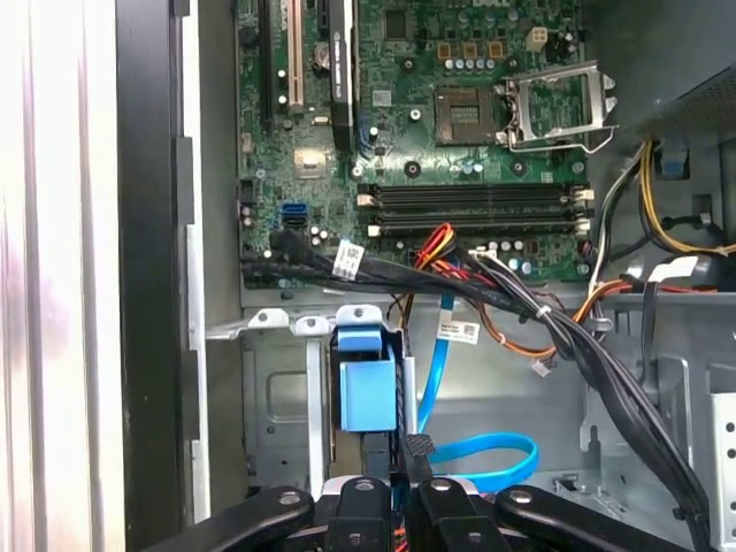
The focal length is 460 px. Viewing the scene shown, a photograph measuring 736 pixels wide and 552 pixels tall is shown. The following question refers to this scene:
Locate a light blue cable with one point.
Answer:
[527,460]

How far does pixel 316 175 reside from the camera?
31.5 centimetres

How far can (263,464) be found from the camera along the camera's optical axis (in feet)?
1.05

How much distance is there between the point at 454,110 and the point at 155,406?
0.27 meters

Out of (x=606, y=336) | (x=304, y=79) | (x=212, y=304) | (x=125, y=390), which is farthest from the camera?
(x=304, y=79)

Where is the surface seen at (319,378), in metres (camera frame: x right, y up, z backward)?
(-0.018, -0.038, -0.175)

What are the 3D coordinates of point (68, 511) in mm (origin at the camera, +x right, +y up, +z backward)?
(-212, -164, -322)

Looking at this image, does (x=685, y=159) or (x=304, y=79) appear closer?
(x=304, y=79)

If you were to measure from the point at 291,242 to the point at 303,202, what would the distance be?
6.1 centimetres

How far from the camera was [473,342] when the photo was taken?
0.894 feet

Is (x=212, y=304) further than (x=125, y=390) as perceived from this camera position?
Yes

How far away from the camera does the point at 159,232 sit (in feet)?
0.51

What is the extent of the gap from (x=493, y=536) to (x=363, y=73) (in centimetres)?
30.5

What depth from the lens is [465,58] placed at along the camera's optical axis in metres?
0.32

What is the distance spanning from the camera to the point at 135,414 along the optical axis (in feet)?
0.50

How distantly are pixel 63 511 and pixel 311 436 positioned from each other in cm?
26.5

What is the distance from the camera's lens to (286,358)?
1.068ft

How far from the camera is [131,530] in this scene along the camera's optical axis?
0.15 metres
